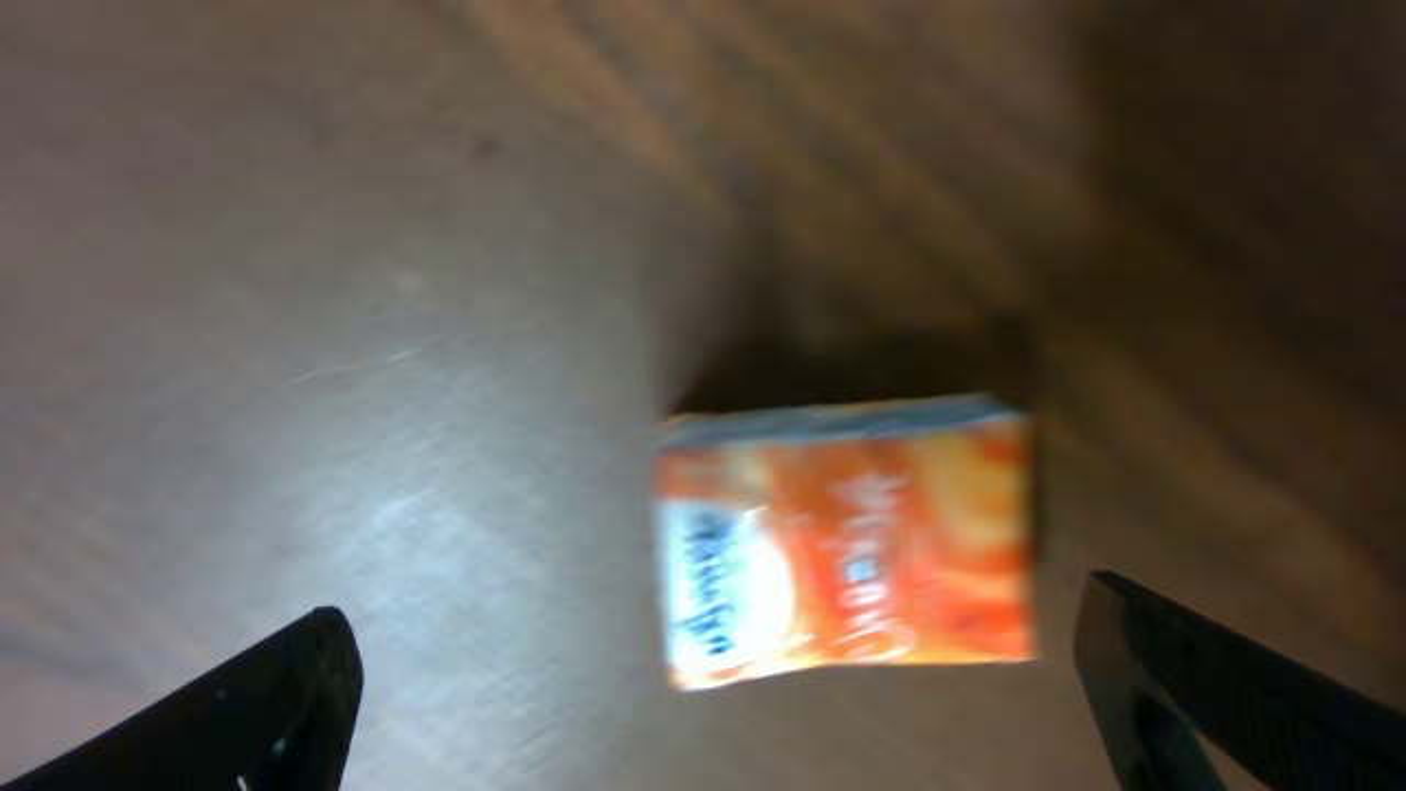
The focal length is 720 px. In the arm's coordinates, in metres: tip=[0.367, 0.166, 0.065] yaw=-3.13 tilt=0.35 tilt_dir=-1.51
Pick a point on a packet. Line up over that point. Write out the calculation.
Packet: pixel (842, 537)
Going straight down, the gripper lands at: (701, 555)
Error right in the image: about 0.027 m
Error up in the image: about 0.004 m
Image right, in the arm's axes = (cos(yaw), sin(yaw)) = (cos(-3.13), sin(-3.13)) = (-1.000, -0.012)
Image up, in the arm's axes = (-sin(yaw), cos(yaw)) = (0.012, -1.000)
Move = error right * image right + error up * image up = 0.027 * (-1.000, -0.012) + 0.004 * (0.012, -1.000) = (-0.027, -0.004) m
New position = tip + move = (0.367, 0.166) + (-0.027, -0.004) = (0.340, 0.162) m
Length of the move = sqrt((-0.027)^2 + (-0.004)^2) = 0.027 m
Already lined up (within 0.02 m)? 0.027 >= 0.02, so no
